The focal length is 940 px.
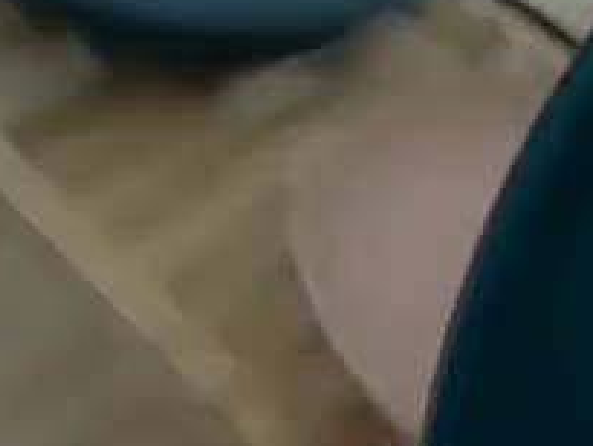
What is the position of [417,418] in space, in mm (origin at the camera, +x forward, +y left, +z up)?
(249, -33, -53)

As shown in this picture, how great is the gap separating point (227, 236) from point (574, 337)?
0.21 metres

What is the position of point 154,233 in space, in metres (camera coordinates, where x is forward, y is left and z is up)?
(0.318, 0.047, -0.004)

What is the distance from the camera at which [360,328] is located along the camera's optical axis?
0.27 metres

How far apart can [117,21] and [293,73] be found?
0.09 meters

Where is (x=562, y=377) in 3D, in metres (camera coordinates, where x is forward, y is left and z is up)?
(0.118, -0.034, -0.020)

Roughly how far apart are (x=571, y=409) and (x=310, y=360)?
0.18 meters

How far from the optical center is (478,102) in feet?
1.14

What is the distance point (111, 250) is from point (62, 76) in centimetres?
8.7

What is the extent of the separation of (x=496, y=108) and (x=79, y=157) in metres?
0.15

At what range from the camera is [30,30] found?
1.240 ft

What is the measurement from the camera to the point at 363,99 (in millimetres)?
389

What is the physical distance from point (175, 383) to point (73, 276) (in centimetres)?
5.0

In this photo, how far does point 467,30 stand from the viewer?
44.0cm

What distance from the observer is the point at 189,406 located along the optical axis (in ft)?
0.92

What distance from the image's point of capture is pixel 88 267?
0.990ft

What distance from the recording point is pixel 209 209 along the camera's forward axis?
330mm

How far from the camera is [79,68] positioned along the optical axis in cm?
36.8
